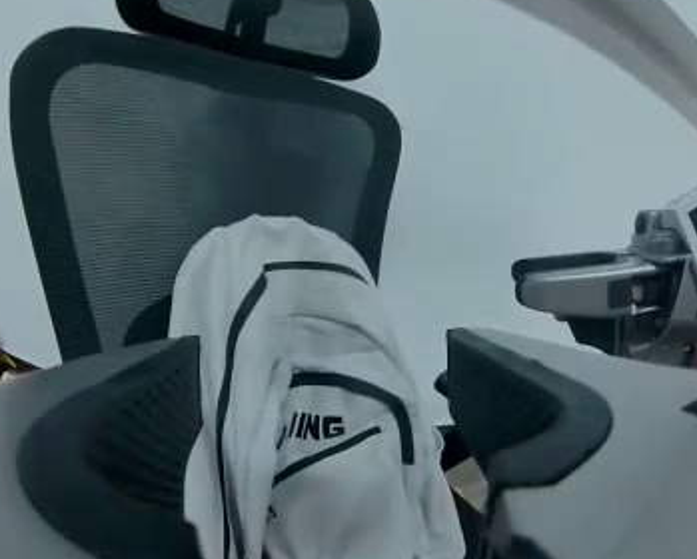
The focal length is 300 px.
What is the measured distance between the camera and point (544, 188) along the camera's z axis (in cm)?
67.0

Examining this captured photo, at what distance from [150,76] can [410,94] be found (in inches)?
18.50

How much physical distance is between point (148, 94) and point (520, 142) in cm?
72.8

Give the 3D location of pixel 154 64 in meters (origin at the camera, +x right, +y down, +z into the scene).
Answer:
(-0.210, -0.219, 0.227)

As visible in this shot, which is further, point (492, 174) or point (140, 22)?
point (492, 174)

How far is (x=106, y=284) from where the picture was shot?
0.28 m

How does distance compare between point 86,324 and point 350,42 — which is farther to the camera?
point 350,42

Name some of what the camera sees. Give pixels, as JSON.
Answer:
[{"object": "backpack", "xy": [308, 450]}]

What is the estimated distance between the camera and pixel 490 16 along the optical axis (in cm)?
45.5

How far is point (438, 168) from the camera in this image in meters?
0.59

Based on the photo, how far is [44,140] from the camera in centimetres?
18.7

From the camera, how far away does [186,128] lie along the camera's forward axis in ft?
0.94

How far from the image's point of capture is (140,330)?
0.30 m

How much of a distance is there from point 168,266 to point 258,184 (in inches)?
6.20

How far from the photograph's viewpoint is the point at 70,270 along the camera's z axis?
0.25m

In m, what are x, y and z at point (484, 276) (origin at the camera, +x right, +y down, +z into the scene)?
(0.336, 0.003, 0.737)

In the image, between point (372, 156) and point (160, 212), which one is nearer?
point (160, 212)

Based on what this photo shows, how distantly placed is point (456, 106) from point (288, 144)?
387mm
